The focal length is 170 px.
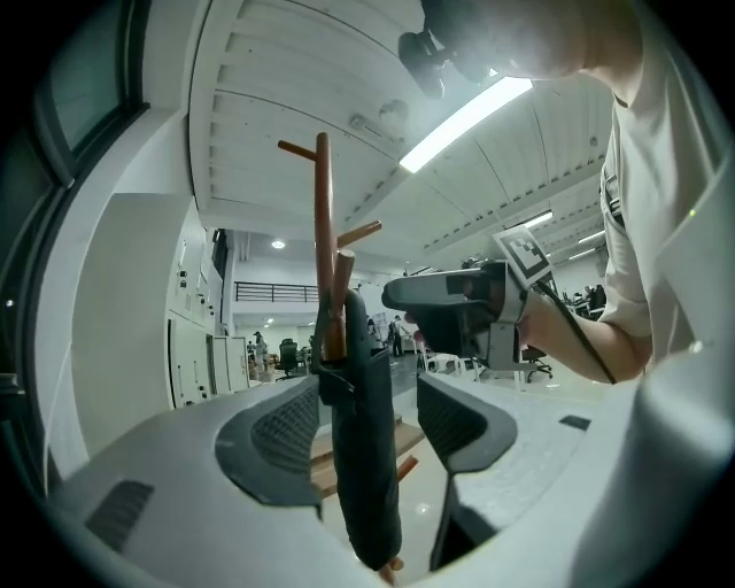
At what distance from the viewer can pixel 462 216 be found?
263.6 cm

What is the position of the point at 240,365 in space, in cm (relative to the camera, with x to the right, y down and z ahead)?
(-99.9, 57.4, 110.3)

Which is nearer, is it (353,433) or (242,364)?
(353,433)

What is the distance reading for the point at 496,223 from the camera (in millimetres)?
2498

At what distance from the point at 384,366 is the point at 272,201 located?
2349 mm

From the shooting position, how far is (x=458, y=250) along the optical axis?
13.106 ft

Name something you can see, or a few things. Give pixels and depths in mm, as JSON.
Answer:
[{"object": "umbrella", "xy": [365, 449], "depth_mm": 134}]

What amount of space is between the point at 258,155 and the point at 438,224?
2775 millimetres

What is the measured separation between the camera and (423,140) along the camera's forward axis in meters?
1.023

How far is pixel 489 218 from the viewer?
8.423ft

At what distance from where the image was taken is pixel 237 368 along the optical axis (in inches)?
42.33

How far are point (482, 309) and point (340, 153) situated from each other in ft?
6.134

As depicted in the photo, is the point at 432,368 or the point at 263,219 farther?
the point at 432,368

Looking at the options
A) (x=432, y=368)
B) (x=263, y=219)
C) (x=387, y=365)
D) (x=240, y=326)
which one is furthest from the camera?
(x=240, y=326)

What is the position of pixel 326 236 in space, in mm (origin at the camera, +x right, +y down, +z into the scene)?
(-62, -81, 240)

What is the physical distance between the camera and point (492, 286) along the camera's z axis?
0.159 metres

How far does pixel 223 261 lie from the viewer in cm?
479.6

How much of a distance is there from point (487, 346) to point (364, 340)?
0.434 ft
